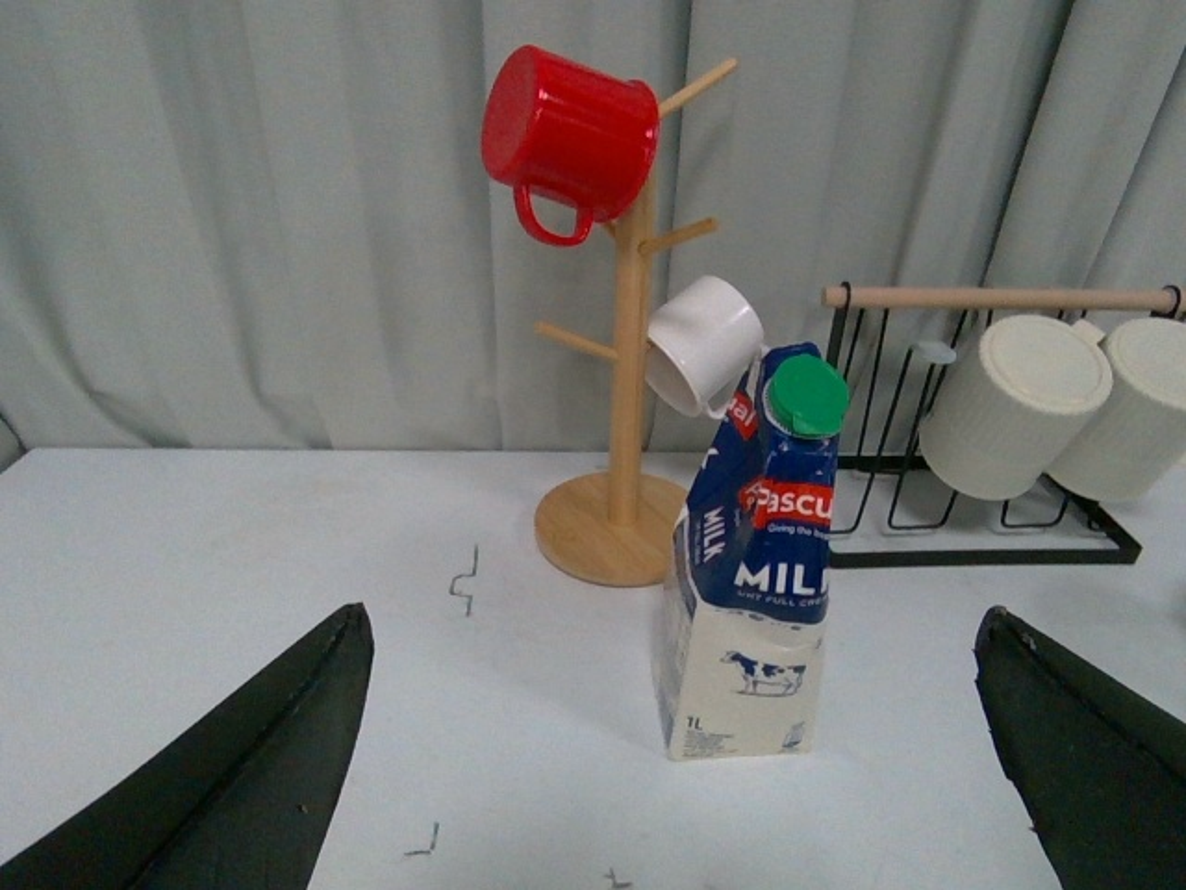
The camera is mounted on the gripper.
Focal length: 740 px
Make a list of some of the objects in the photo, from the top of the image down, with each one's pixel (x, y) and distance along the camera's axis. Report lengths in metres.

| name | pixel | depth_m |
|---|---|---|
| red mug | [582, 138] | 0.352 |
| white cup | [705, 336] | 0.463 |
| white cup | [1012, 403] | 0.415 |
| white cup | [1138, 434] | 0.436 |
| black dish rack | [892, 510] | 0.542 |
| wooden mug tree | [614, 527] | 0.524 |
| blue milk carton | [740, 631] | 0.317 |

